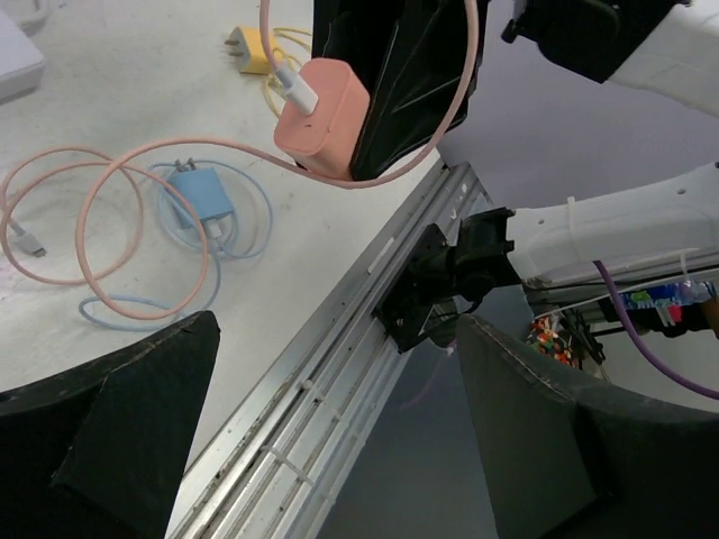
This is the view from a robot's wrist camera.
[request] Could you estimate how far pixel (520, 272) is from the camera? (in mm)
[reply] 476 millimetres.
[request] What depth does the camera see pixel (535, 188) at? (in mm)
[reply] 758 millimetres.
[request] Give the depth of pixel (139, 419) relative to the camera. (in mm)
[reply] 97 millimetres.
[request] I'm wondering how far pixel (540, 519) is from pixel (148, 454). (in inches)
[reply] 3.4 inches.
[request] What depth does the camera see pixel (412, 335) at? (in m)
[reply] 0.545 metres.
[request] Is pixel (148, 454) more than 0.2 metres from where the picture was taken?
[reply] No.
